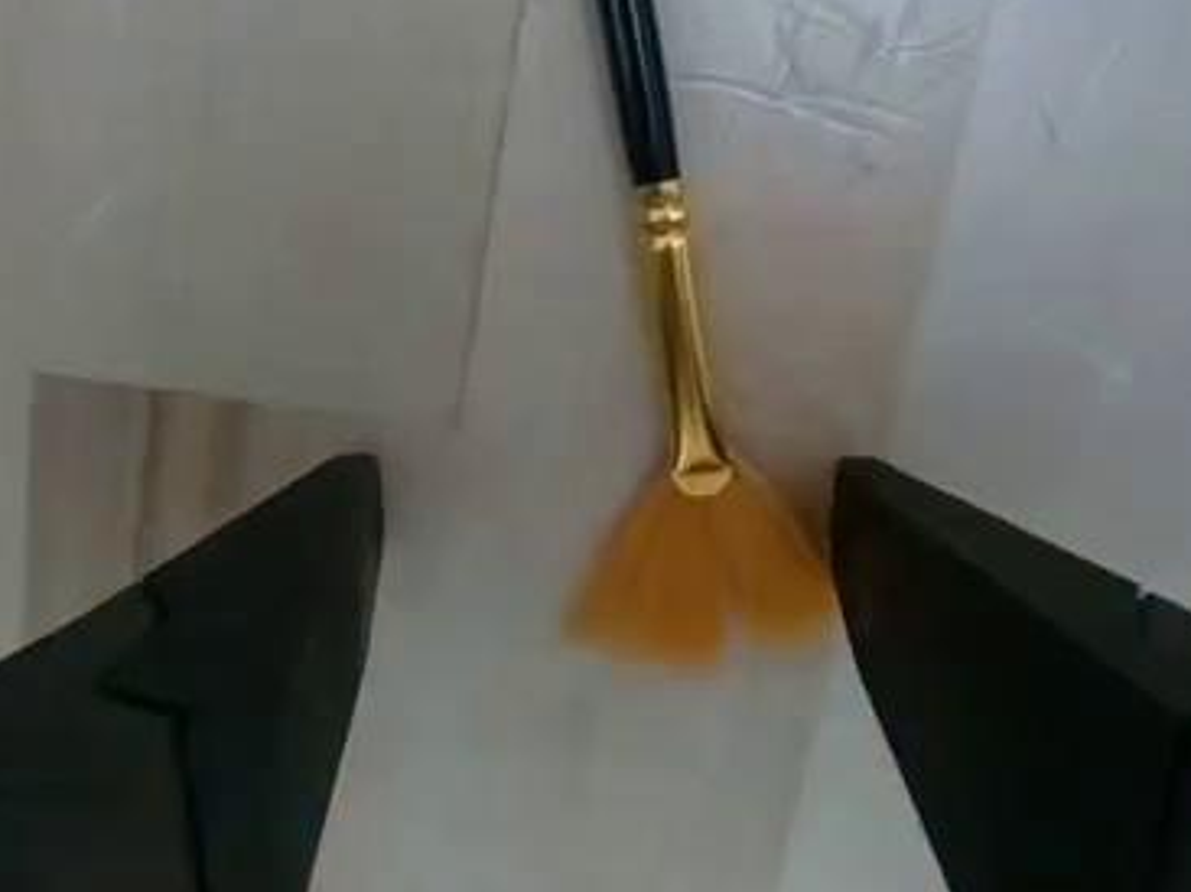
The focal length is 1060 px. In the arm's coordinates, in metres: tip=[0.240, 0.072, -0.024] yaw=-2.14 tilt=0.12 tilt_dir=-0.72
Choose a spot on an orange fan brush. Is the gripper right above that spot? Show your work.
Orange fan brush: at (678, 483)
Spot straight below the gripper: (612, 500)
Offset right in the picture ≈ 0.004 m
Offset up in the picture ≈ 0.006 m
Picture right, in the arm's axes = (cos(yaw), sin(yaw)) = (cos(-2.14), sin(-2.14)) = (-0.539, -0.842)
Picture up, in the arm's axes = (-sin(yaw), cos(yaw)) = (0.842, -0.539)
Move = offset right * picture right + offset up * picture up = 0.004 * (-0.539, -0.842) + 0.006 * (0.842, -0.539) = (0.003, -0.007) m
New position = tip + move = (0.240, 0.072) + (0.003, -0.007) = (0.243, 0.065) m
Distance to move = sqrt(0.003^2 + (-0.007)^2) = 0.008 m
Lined up (within 0.02 m)? 0.008 < 0.02, so yes
